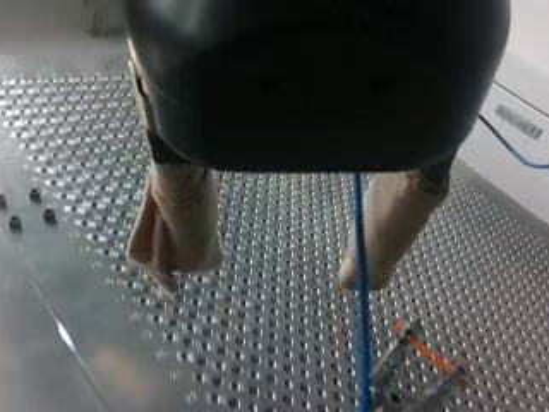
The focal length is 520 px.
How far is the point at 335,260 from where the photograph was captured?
1.839 feet

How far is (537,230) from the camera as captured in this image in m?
0.793

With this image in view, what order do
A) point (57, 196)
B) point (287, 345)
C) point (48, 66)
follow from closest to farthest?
1. point (287, 345)
2. point (57, 196)
3. point (48, 66)

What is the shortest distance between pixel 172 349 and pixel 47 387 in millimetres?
93

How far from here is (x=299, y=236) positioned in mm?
570

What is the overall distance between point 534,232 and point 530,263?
0.323ft

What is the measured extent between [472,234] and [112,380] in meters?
0.525

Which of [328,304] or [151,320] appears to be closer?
[151,320]

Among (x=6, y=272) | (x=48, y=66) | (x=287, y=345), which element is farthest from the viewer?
(x=48, y=66)

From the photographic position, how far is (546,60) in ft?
4.038

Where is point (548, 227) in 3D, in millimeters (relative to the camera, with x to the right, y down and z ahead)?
(420, 33, 818)

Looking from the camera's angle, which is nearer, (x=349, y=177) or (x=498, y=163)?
(x=349, y=177)

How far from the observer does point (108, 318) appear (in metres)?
0.399

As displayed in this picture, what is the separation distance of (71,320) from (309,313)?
209mm

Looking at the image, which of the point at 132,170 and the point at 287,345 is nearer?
the point at 287,345

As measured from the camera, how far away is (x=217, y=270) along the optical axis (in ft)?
1.583

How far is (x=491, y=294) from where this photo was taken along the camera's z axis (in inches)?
24.21

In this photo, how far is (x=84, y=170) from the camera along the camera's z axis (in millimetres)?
527

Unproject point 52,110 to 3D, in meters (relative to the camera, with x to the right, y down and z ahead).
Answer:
(-0.251, -0.108, 0.587)

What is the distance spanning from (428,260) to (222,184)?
260 mm

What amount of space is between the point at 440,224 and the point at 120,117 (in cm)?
43.2

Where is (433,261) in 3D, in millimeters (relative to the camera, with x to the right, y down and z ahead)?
(188, 66, 624)

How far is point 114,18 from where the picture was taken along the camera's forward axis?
2.382 meters
